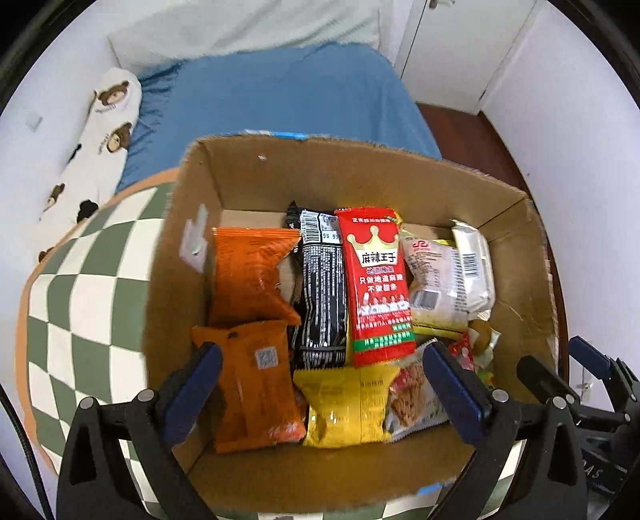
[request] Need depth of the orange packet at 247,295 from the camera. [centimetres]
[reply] 18.6cm
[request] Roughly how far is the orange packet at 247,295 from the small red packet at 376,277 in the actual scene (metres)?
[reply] 0.106m
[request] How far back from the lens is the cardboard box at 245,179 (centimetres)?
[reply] 19.5cm
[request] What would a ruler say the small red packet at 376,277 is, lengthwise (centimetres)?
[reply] 13.6cm
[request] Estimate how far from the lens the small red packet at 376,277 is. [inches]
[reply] 7.9in
